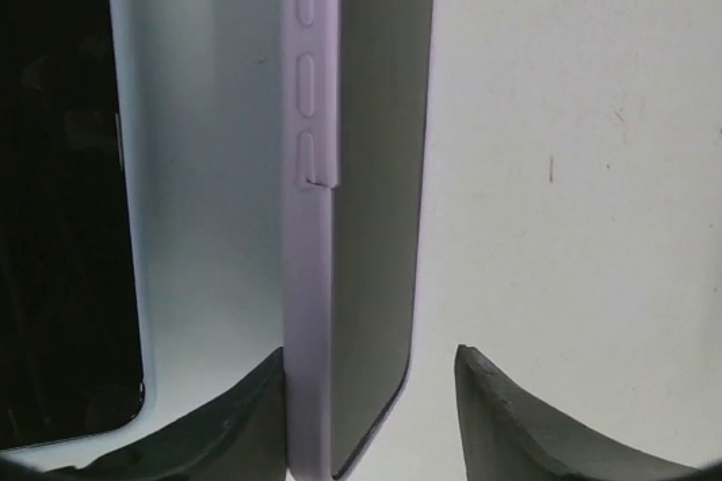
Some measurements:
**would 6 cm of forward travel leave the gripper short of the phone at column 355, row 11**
no

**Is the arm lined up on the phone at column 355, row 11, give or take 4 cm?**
no

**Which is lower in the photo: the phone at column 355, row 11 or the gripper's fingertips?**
the gripper's fingertips

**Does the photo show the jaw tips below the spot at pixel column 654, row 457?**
no

